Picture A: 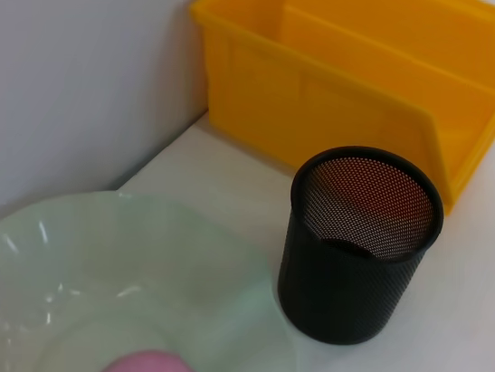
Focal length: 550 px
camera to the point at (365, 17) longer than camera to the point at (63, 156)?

yes

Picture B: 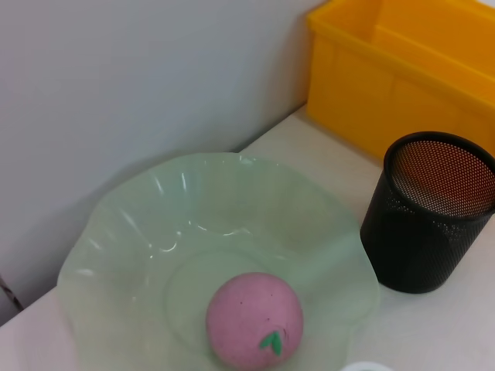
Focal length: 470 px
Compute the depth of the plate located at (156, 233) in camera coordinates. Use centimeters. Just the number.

39.8

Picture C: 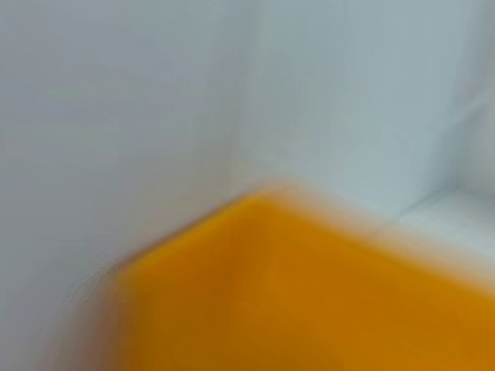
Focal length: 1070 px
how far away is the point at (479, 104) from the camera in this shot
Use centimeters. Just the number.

89.6

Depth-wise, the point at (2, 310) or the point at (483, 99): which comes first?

point at (2, 310)

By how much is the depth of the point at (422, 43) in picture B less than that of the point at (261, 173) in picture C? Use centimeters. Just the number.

12.1

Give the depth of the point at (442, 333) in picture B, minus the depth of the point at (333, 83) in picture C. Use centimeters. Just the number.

-28.3

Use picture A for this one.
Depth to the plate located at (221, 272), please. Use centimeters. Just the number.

35.4

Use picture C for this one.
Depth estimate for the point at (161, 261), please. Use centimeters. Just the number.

54.3

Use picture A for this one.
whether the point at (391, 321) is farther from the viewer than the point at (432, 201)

yes

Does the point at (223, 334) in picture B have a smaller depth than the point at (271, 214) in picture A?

yes

